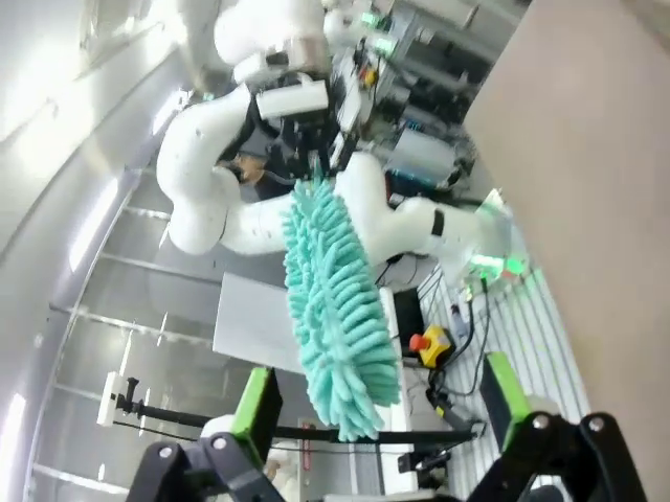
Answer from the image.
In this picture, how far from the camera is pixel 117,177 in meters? 3.0
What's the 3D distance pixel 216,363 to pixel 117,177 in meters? 1.9
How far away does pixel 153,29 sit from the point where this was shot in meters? 2.6
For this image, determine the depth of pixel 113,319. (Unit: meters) 2.6
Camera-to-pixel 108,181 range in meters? 2.9
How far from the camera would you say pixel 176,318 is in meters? 2.8
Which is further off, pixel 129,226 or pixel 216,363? pixel 129,226
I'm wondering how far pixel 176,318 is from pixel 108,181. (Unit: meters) 1.3
